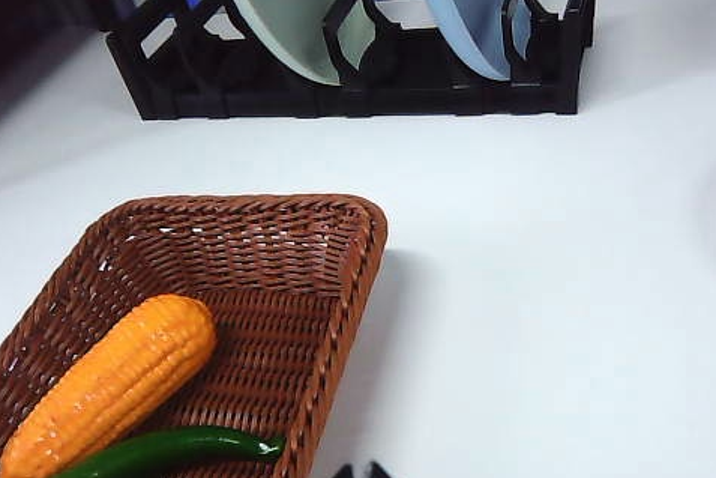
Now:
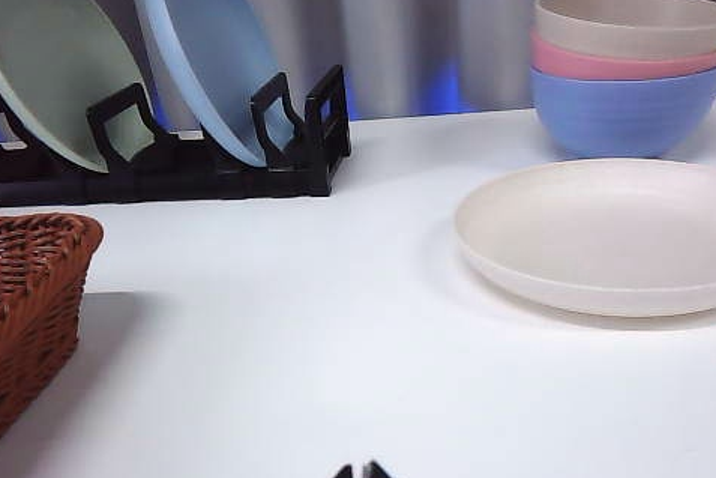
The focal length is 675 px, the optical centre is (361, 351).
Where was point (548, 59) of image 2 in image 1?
out of view
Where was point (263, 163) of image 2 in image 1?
[506, 77]
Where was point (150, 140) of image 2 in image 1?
[373, 34]
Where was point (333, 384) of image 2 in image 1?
[619, 393]
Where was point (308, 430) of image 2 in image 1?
[601, 451]
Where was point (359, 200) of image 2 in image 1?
[613, 120]
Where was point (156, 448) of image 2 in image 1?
[457, 453]
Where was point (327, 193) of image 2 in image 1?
[575, 109]
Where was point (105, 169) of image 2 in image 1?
[337, 82]
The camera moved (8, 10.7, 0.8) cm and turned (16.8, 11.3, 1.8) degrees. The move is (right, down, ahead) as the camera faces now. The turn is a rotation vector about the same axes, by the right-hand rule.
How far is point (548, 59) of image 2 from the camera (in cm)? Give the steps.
In image 1: out of view, so can't triangulate
Estimated depth: about 51.7 cm
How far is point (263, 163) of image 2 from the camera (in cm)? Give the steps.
In image 1: (506, 77)
Lens distortion: small
Corrected for the turn = (506, 77) rotated by (-16.8, -11.3, -1.8) degrees = (360, 290)
Shift in y = 290 - 163 = 127 px
Pixels from centre = 290 - 351 = -61 px
Depth = (focal length * move down - pixels from centre * move ahead) / shift = (675 * 10.7 - (-61) * 0.8) / 127 = (7222.5 - (-48.8)) / 127 = 7271.3 / 127 = 57.3 cm
